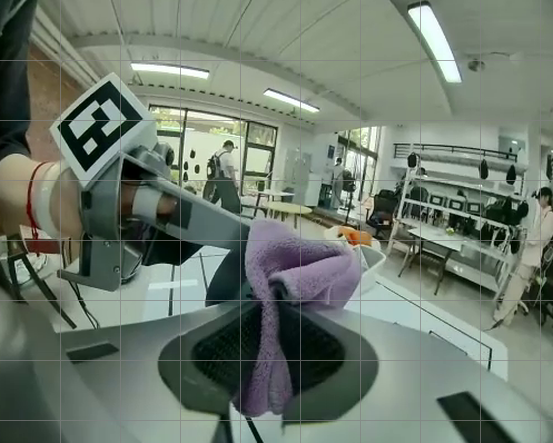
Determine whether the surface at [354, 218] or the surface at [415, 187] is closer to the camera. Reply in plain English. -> It looks like the surface at [415, 187] is nearer.
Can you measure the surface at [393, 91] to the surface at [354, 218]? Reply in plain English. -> Roughly 2.90 meters.
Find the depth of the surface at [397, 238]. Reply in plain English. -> The surface at [397, 238] sits about 2.37 meters away.
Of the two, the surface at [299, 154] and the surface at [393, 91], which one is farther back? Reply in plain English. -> The surface at [299, 154].
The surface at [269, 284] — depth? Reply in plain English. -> It's 0.11 meters away.
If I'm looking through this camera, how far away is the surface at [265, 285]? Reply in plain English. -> About 0.11 meters.
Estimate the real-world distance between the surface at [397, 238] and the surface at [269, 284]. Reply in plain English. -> approx 2.99 meters
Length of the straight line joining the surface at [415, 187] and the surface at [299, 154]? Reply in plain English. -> Somewhere around 3.07 meters.
